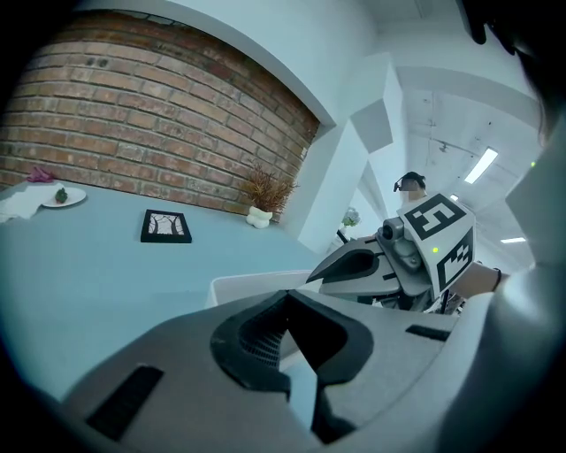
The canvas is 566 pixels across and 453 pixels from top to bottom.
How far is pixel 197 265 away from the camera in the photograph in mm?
227

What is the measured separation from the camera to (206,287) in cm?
19.5

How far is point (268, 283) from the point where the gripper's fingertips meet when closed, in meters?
0.104

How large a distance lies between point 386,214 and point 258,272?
3.003m

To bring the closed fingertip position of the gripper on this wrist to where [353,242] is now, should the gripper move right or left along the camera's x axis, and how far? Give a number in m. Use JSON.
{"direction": "right", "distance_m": 0.094}

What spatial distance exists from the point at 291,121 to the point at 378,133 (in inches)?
22.47

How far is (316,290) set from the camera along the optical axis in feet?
0.462

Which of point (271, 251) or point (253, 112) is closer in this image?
point (271, 251)

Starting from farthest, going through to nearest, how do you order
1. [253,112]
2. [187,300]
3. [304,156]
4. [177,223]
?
[304,156]
[253,112]
[177,223]
[187,300]

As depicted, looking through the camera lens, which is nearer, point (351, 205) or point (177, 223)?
point (177, 223)

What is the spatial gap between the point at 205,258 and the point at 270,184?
0.364m

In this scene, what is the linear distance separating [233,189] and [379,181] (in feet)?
5.105

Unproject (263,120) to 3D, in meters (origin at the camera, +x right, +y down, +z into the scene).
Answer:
(-0.091, -0.486, 0.521)

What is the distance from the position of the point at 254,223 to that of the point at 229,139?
376mm

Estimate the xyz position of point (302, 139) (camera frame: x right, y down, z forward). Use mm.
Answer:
(111, -501, 691)

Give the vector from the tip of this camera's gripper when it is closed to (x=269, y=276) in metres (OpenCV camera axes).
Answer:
(-0.030, 0.025, 0.088)

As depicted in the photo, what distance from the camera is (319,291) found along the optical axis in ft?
0.456

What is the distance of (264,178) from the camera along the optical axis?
1.663ft

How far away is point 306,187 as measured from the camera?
0.729m

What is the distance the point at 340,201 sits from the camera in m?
0.839

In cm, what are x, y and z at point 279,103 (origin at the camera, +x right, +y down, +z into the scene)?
(-2.3, -59.6, 51.3)

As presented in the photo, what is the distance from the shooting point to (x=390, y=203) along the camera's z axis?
2.062m

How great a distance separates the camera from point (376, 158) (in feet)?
3.392

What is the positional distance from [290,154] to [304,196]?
25.2cm

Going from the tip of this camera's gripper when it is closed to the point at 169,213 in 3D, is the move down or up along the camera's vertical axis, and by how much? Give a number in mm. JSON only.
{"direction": "up", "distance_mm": 90}

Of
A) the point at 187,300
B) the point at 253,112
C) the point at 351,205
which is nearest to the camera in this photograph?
the point at 187,300
